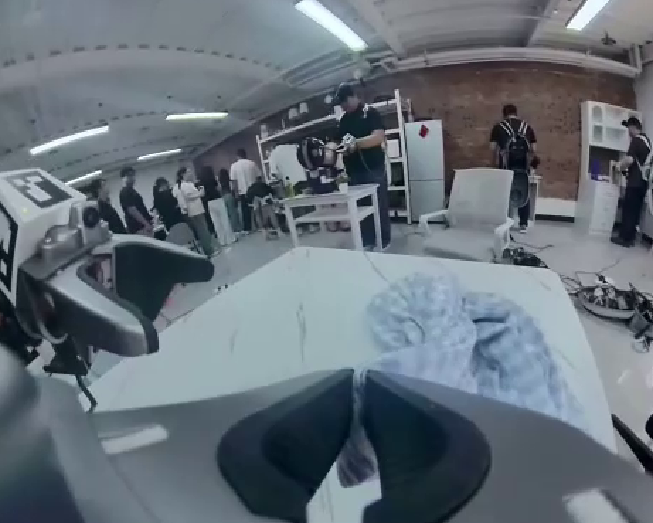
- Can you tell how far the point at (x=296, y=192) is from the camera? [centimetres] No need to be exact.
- Roughly 200 centimetres
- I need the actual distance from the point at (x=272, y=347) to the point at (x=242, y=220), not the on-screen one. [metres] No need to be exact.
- Roughly 4.77 metres
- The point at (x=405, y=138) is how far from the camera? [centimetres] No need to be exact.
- Roughly 268 centimetres
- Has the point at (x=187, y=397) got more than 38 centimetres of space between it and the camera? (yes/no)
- No
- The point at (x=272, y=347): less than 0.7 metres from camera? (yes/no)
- Yes
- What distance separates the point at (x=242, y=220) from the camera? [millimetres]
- Roughly 4625 millimetres
